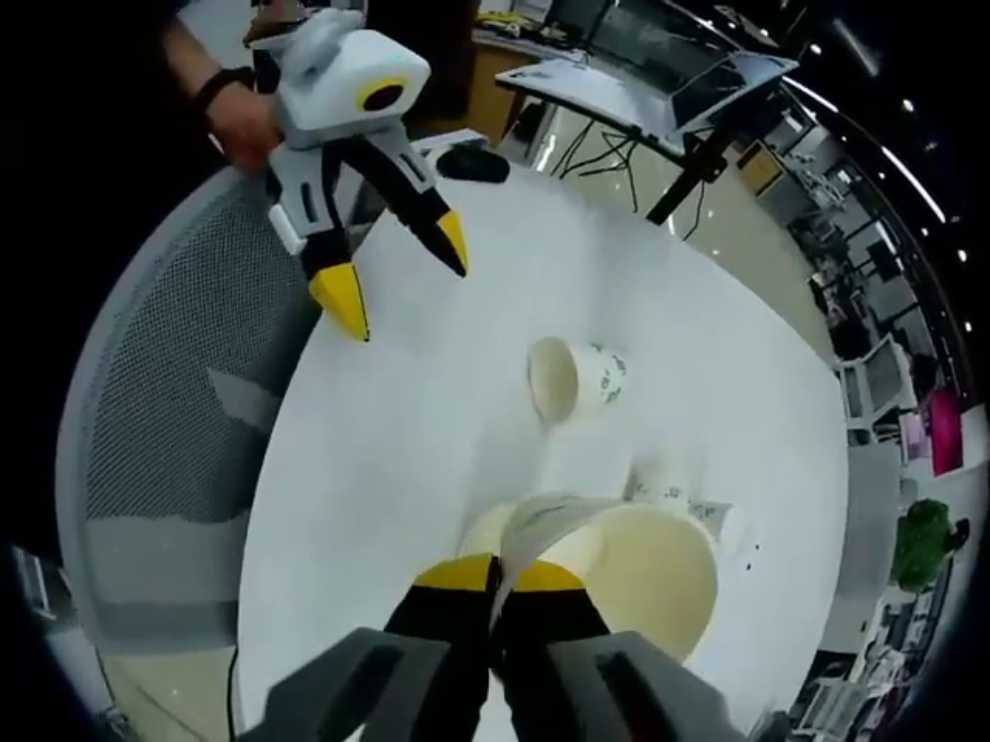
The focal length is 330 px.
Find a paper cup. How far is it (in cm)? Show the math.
Position in the image: (576, 377)
Edges: (578, 343), (578, 413)
Apparent size = 413 - 343 = 70 px
True size ≈ 5.6 cm
Depth = focal length * true size / apparent size = 330 * 5.6 / 70 = 26.4 cm
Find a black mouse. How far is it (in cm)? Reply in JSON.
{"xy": [466, 163], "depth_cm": 35.1}
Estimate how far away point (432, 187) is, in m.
0.193
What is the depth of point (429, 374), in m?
0.288
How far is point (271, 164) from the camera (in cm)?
11.6
